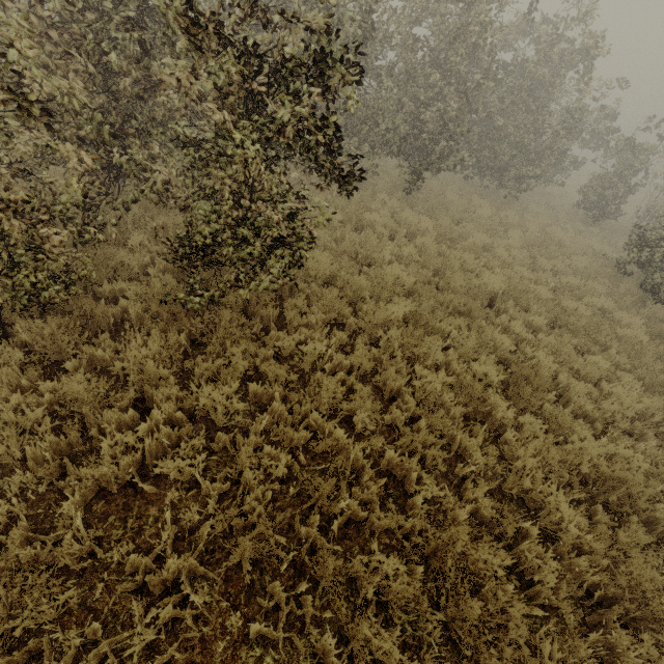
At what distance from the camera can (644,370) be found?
684cm

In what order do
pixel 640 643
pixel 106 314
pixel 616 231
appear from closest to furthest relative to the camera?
pixel 640 643, pixel 106 314, pixel 616 231

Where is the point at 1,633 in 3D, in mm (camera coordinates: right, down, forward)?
(-2399, 2188, 2410)

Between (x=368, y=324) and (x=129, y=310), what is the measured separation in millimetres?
3639

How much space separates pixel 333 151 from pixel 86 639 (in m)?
4.58

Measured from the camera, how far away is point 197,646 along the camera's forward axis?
103 inches

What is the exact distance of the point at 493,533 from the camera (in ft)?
12.8

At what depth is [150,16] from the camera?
478 centimetres

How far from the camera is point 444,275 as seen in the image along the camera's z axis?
320 inches

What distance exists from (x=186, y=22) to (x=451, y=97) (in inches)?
383

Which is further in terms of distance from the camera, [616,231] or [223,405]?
[616,231]

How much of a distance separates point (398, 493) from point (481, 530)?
1016 millimetres

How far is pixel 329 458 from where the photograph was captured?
4.07 meters

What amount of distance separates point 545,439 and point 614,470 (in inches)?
34.8

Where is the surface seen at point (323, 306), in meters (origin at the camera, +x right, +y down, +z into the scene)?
(-0.16, -0.46, 5.96)

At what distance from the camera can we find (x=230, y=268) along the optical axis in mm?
4035

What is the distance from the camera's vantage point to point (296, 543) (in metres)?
3.31

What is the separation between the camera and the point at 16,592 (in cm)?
236

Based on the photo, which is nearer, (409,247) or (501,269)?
(409,247)

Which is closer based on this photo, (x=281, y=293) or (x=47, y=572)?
(x=47, y=572)

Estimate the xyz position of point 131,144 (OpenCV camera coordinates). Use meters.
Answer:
(-3.01, -2.81, 4.98)

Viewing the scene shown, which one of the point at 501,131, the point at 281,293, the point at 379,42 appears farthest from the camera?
the point at 501,131

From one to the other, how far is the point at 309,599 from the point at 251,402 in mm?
2210
